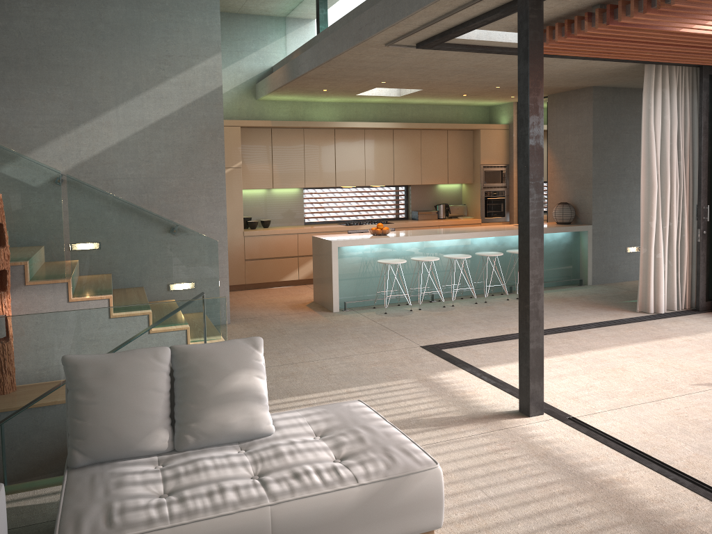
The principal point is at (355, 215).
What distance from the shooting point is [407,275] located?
8.24 m

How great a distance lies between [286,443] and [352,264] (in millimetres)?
4970

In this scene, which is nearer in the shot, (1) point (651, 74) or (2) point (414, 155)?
(1) point (651, 74)

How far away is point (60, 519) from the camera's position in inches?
93.1

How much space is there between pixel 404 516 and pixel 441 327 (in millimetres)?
4238

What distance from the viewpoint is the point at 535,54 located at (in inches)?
162

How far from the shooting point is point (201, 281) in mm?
5761

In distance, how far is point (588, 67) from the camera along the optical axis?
291 inches

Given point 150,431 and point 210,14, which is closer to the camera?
point 150,431

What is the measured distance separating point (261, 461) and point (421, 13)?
3479 mm

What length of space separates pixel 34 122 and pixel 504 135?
7.53 m

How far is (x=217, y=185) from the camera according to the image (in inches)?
279

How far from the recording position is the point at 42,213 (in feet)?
17.2

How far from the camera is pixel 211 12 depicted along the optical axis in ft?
22.8

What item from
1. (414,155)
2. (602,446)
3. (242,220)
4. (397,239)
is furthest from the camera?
(414,155)

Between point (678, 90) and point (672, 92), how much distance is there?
0.14 m

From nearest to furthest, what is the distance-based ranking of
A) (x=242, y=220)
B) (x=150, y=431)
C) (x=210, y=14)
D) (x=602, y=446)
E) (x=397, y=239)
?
(x=150, y=431) → (x=602, y=446) → (x=210, y=14) → (x=397, y=239) → (x=242, y=220)

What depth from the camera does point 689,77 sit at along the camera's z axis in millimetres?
7370

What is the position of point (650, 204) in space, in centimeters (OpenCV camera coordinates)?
(346, -13, 723)

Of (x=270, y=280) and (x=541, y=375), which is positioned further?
(x=270, y=280)

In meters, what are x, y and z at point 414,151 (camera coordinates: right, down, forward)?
(1.01, -1.10, 10.53)

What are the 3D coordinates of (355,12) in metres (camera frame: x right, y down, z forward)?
(0.00, -2.18, 6.61)

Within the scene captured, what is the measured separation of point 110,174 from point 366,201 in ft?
16.6
